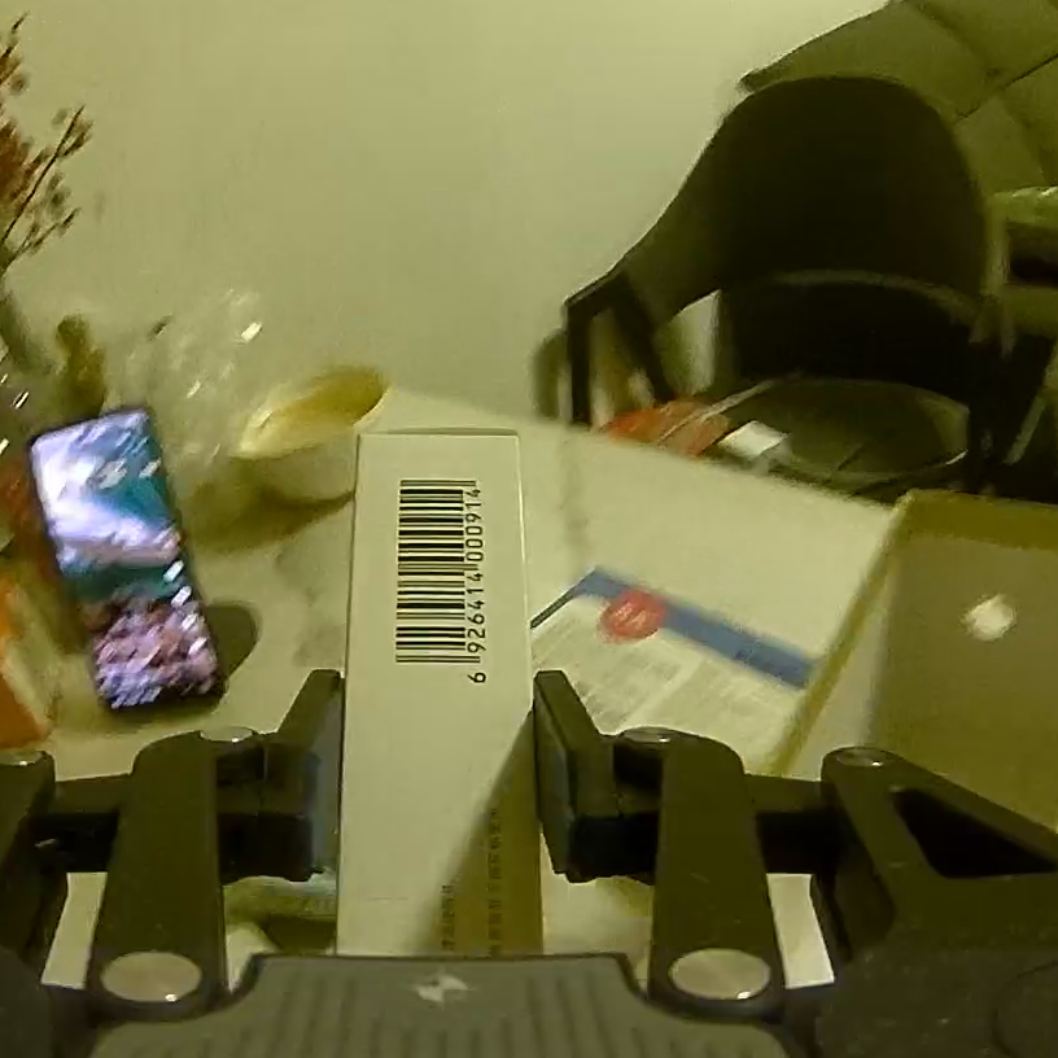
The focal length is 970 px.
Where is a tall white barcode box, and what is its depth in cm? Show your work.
Position in the image: (440, 777)
Opposite edges: (345, 693), (530, 693)
Apparent size = 530 − 345 = 185 px
Actual size ≈ 2.5 cm
Distance from the camera = focal length × actual size ÷ apparent size = 970 × 2.5 ÷ 185 = 13.1 cm
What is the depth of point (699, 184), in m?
1.179
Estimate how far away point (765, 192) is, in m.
1.167
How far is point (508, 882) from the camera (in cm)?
11.2
